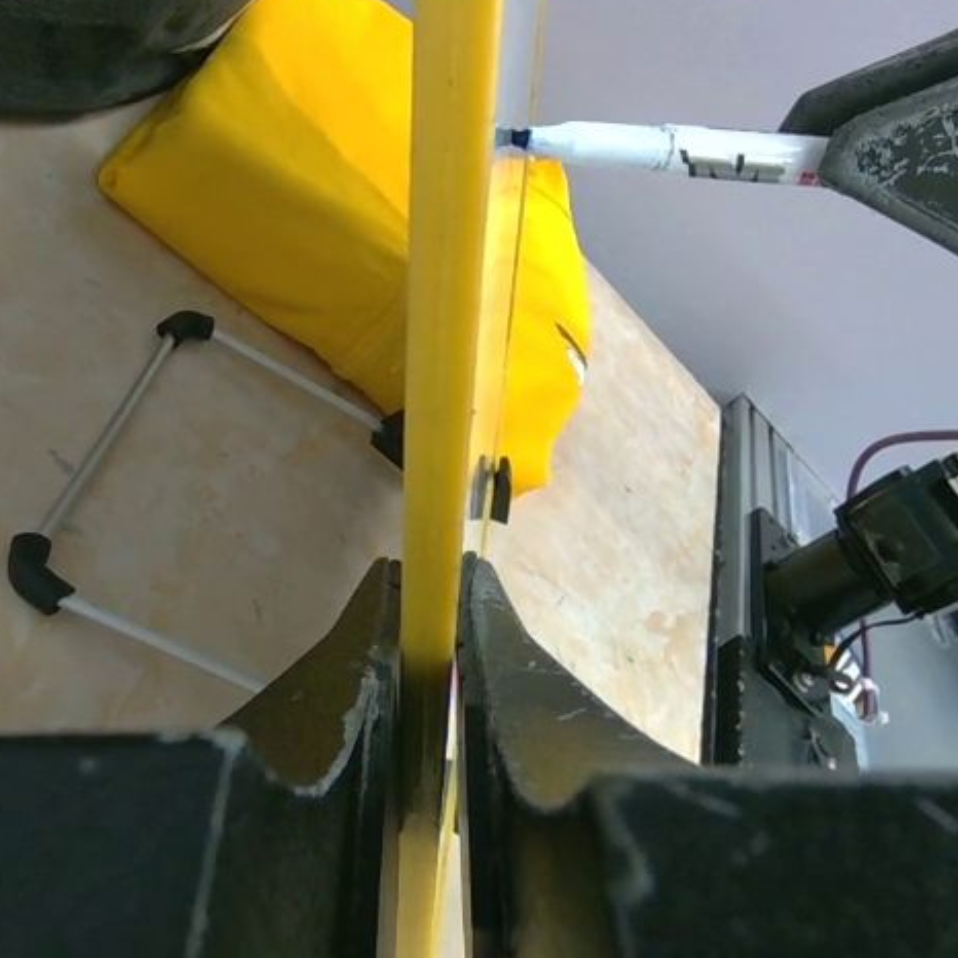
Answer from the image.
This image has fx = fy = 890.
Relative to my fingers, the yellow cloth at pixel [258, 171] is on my left.
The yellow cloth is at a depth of thirty-seven centimetres.
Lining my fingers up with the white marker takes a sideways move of six centimetres right.
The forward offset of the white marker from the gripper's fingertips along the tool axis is eight centimetres.
